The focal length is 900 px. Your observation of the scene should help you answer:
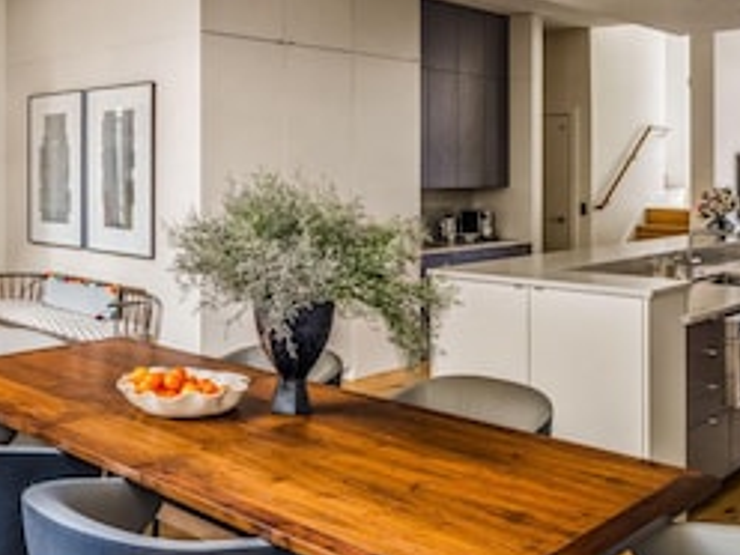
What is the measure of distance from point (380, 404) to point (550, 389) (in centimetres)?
162

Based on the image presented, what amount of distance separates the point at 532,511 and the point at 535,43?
6.42m

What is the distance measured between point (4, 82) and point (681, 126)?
24.9ft

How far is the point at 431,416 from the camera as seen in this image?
2576mm

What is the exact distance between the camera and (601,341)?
12.8 ft

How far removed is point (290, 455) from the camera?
2.17 meters

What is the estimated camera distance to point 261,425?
2399 mm

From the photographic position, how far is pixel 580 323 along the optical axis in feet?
13.0

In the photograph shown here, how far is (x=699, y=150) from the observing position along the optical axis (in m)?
6.99

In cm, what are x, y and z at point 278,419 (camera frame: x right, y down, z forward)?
(-26, 37, 246)

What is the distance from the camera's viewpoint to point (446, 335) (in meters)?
4.38

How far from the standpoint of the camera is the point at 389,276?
7.76ft

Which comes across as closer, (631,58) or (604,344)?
(604,344)

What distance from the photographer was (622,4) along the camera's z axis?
5530mm

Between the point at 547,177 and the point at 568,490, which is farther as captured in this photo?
the point at 547,177

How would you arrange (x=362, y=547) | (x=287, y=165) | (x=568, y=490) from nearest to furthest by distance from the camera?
(x=362, y=547)
(x=568, y=490)
(x=287, y=165)

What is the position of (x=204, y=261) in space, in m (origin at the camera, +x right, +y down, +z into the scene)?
(-0.44, -0.04, 2.31)

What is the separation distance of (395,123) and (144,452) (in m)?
4.55

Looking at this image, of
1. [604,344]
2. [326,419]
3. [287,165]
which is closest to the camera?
[326,419]

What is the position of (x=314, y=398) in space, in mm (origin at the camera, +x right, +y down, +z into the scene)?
(-175, 342, 2682)

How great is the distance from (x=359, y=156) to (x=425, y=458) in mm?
4078

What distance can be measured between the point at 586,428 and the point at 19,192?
4306 mm

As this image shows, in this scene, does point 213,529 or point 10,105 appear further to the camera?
point 10,105
